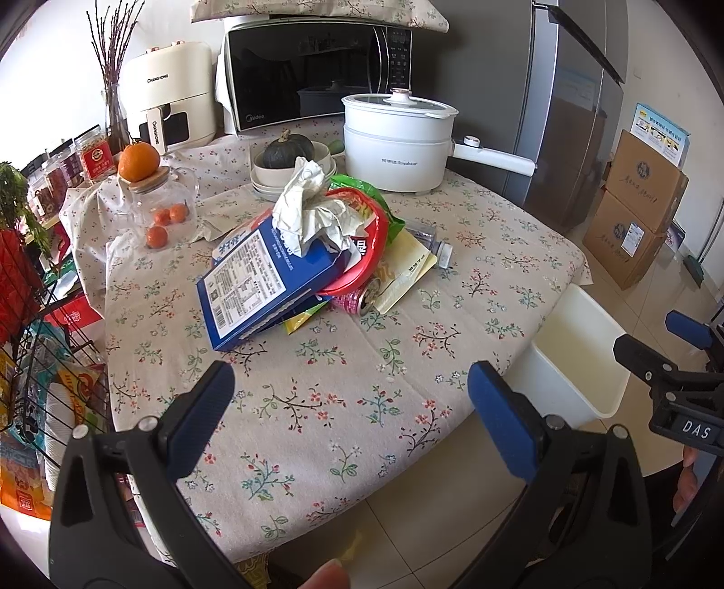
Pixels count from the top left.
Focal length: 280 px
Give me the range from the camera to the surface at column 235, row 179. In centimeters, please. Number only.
59.2
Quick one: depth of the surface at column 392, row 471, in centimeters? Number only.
20.1
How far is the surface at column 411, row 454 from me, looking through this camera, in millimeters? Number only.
210
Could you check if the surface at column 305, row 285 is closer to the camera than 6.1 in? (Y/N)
N
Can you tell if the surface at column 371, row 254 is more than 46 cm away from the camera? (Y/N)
N
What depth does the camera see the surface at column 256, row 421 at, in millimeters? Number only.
227
